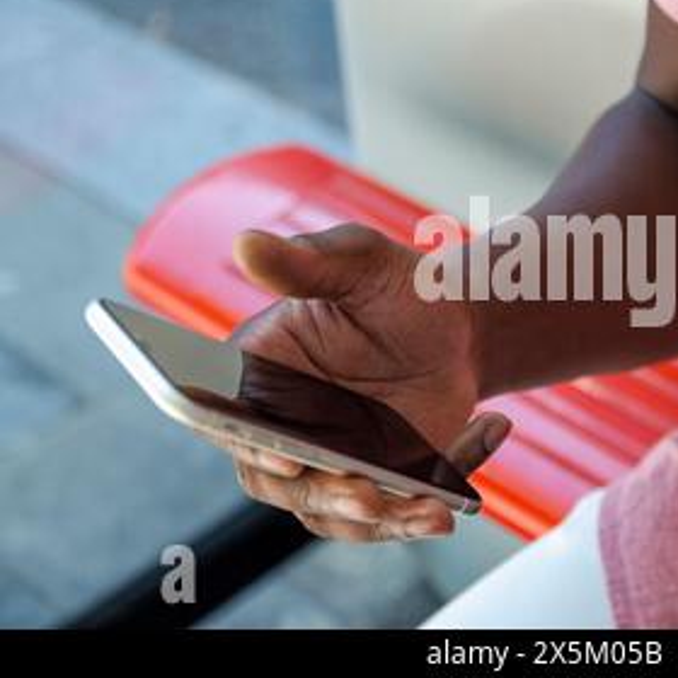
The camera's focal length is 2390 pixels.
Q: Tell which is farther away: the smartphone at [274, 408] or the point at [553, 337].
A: The point at [553, 337].
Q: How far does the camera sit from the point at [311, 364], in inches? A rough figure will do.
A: 31 in.
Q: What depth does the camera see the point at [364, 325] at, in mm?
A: 795 mm.
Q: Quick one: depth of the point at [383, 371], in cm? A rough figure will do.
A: 80 cm.
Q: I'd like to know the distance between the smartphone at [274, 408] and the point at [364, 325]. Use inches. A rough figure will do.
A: 2 in.
